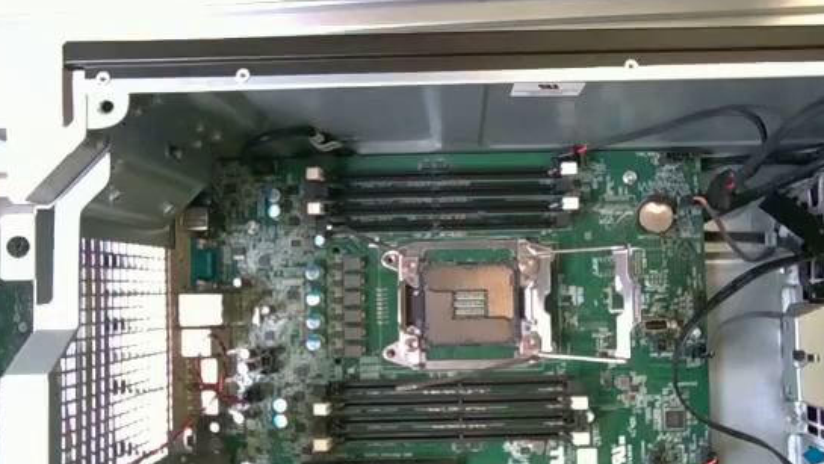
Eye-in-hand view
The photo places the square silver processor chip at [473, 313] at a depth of thirty-six centimetres.
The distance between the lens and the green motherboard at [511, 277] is thirty-six centimetres.
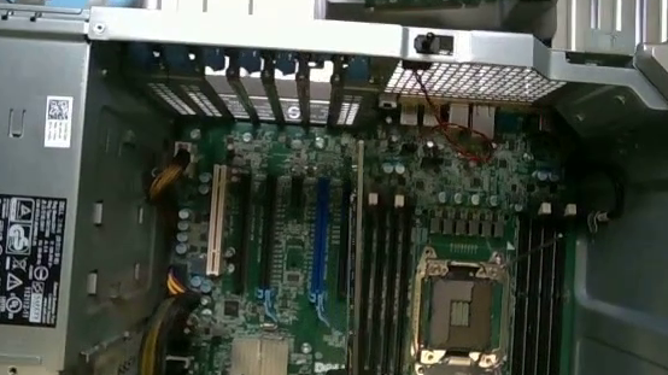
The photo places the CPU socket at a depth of thirty-eight centimetres.
